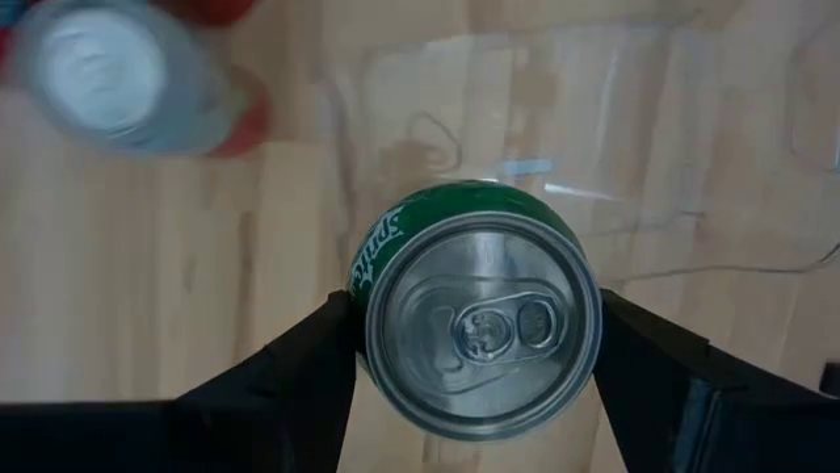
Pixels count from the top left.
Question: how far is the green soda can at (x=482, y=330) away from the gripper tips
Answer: Around 1.5 cm to the green soda can at (x=482, y=330).

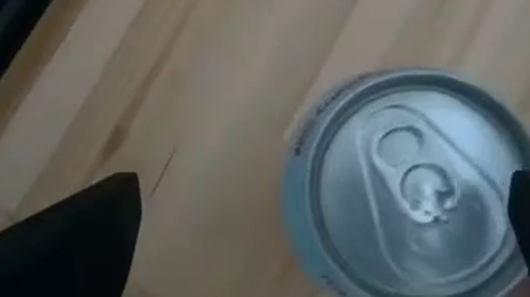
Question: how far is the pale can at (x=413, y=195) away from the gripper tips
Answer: Around 2.3 cm to the pale can at (x=413, y=195).

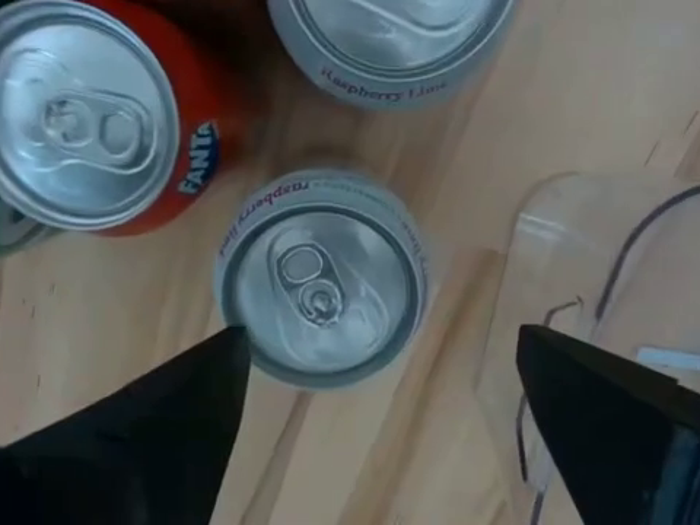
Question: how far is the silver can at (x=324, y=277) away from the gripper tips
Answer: Around 2.6 cm to the silver can at (x=324, y=277).

